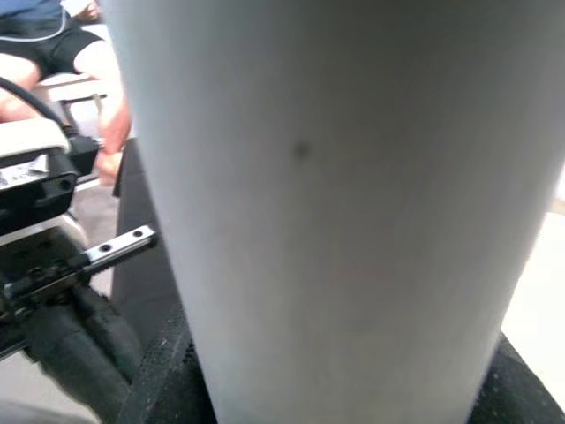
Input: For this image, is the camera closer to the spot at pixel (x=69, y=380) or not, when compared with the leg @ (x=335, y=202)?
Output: No
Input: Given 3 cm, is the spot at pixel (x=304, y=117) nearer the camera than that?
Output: No
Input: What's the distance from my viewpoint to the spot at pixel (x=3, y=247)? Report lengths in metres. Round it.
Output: About 0.16 m
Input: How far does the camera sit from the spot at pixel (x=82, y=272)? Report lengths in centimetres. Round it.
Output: About 18 cm
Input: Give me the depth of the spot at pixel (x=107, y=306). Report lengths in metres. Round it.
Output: About 0.18 m
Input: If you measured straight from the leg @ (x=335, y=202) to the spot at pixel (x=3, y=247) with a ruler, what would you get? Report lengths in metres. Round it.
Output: About 0.18 m
